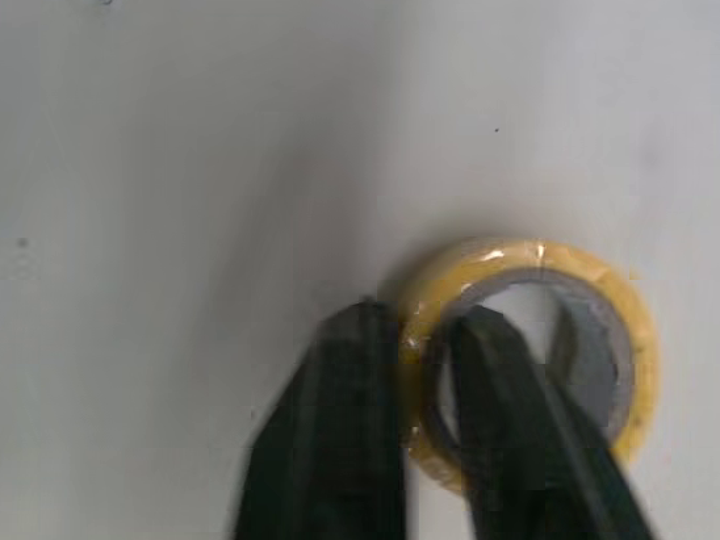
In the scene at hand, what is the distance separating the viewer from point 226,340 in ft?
0.31

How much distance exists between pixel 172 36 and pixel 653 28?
0.09 metres

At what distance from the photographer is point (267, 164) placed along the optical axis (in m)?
0.09

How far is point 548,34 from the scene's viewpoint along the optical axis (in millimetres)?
93

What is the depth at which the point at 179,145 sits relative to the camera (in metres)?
0.09

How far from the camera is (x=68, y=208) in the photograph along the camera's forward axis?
0.297 ft

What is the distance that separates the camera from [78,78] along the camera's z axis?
0.09m

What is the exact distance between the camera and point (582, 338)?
0.10m

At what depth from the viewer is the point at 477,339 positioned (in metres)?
0.08

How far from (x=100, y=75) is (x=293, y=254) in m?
0.04

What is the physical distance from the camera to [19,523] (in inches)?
3.90

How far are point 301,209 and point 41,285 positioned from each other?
4.8 cm

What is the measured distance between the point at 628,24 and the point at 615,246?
0.138 ft

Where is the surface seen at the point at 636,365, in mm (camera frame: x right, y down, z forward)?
(50, 17, 91)

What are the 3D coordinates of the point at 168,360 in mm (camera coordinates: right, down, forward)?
(-35, 16, 95)

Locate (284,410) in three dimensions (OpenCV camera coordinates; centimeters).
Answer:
(-1.0, 1.8, 6.8)

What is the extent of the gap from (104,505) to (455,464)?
0.07 m

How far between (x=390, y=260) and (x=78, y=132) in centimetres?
5.8
